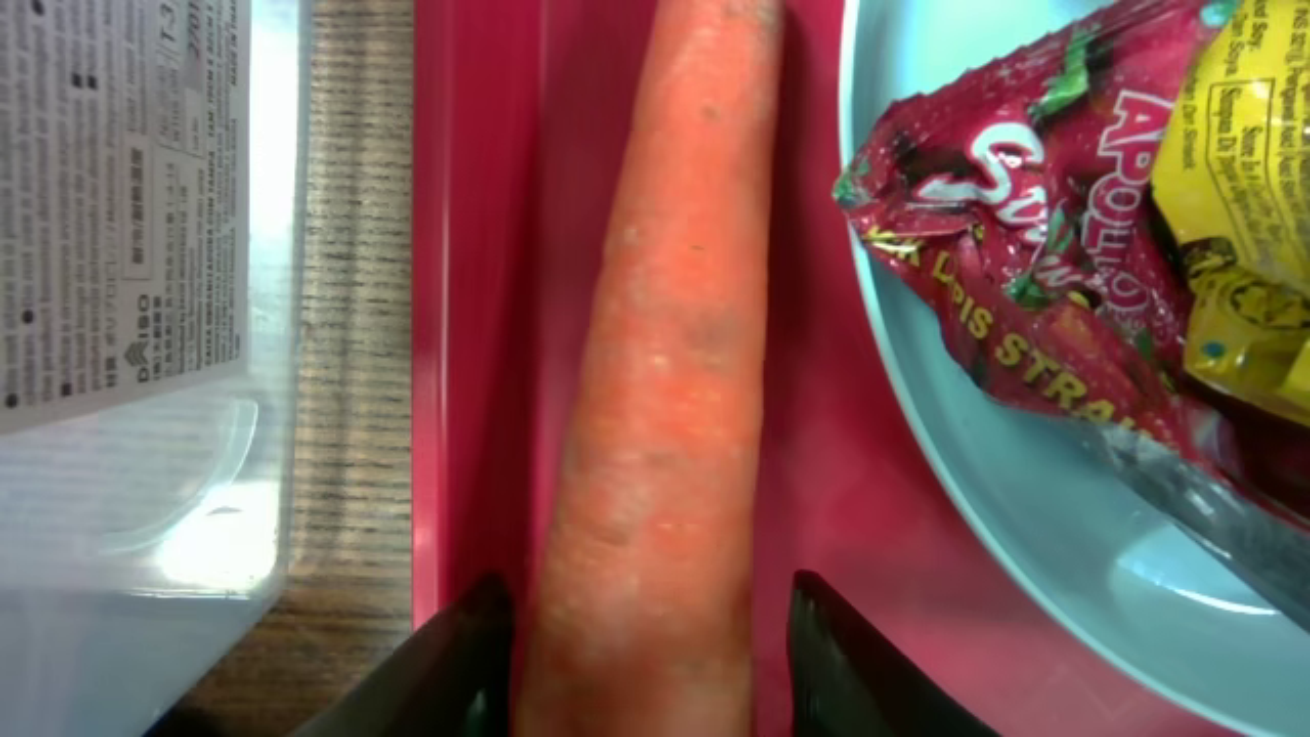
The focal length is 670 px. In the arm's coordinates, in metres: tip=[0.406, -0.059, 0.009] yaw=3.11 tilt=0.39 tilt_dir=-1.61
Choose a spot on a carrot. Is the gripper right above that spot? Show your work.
Carrot: at (639, 627)
Where the gripper would land: (649, 605)
Gap right in the image ≈ -0.001 m
Gap up in the image ≈ 0.005 m (measured parallel to the ground, though from here the point appears below the landing spot)
Image right, in the arm's axes = (cos(yaw), sin(yaw)) = (cos(3.11), sin(3.11)) = (-1.000, 0.032)
Image up, in the arm's axes = (-sin(yaw), cos(yaw)) = (-0.032, -1.000)
Move = gap right × image right + gap up × image up = -0.001 × (-1.000, 0.032) + 0.005 × (-0.032, -1.000) = (0.001, -0.005) m
Target = tip + move = (0.406, -0.059) + (0.001, -0.005) = (0.407, -0.064) m
Distance to move = √(0.001² + (-0.005)²) = 0.005 m
Lined up (within 0.02 m)? 0.005 < 0.02, so yes
